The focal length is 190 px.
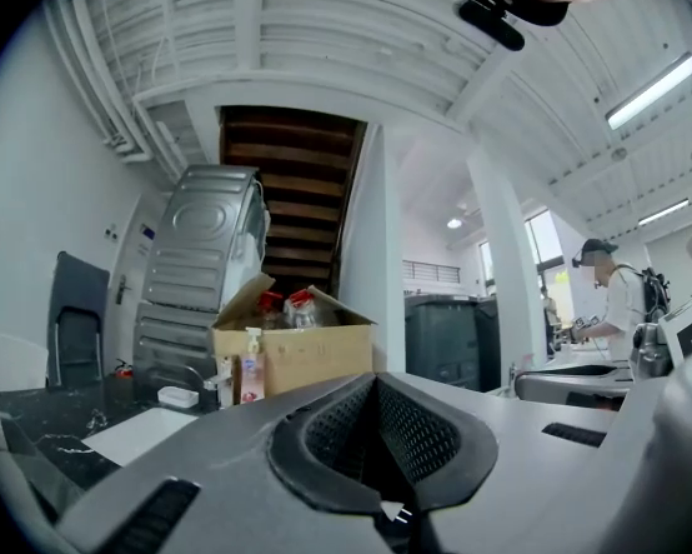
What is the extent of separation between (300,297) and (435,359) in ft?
2.70

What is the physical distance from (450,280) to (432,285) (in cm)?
48.6

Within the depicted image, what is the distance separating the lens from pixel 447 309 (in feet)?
3.48

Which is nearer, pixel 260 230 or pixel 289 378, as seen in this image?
pixel 289 378

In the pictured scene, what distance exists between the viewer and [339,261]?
2403 mm

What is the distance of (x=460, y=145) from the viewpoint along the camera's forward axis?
1.31m

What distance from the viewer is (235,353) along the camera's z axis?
1.728 ft

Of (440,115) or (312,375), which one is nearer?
(312,375)

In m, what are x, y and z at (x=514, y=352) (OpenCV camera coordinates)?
(1.052, 0.484, 0.874)

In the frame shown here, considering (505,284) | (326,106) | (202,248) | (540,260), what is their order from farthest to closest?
(540,260), (326,106), (505,284), (202,248)

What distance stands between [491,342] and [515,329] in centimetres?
26.2

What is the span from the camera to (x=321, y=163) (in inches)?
61.60

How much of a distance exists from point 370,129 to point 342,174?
48.4cm

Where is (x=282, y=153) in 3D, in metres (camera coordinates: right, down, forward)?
(-0.587, -1.099, 1.508)

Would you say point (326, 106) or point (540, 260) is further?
point (540, 260)

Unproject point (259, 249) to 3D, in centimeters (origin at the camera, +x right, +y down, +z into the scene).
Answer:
(-59.4, -18.7, 125.1)

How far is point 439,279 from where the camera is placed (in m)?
3.77

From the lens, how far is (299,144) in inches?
59.56

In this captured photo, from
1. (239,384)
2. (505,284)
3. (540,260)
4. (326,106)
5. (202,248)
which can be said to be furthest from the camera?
(540,260)

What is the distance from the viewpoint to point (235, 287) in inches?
35.59

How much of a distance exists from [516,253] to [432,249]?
3065 millimetres

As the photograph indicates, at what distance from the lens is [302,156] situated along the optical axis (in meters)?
1.54

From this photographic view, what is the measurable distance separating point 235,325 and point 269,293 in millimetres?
231
